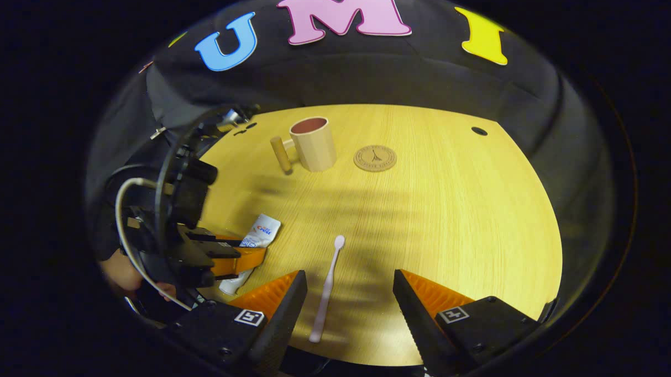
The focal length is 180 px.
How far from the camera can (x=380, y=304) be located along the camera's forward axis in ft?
0.567

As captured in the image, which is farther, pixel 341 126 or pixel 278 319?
pixel 341 126

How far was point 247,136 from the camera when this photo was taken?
1.929 ft

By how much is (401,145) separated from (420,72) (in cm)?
32.5

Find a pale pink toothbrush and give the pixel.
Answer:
(328, 286)

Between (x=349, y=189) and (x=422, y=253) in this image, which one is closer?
(x=422, y=253)

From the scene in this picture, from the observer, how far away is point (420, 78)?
418 millimetres

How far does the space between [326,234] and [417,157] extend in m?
0.261

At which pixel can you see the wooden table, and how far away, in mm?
(462, 214), 235 mm

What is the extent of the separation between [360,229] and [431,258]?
11.8 cm

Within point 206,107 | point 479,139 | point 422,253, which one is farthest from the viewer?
point 206,107

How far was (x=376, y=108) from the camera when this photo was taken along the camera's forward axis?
55.6 cm

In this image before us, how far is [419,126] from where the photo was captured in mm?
437

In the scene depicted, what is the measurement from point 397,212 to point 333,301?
179 mm

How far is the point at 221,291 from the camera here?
0.212m

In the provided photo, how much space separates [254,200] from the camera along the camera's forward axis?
0.355 meters

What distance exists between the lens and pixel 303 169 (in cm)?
38.9

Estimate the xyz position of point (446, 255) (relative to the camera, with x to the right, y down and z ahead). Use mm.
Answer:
(157, 105, 198)

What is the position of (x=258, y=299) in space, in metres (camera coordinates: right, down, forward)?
(-0.050, 0.080, 0.085)
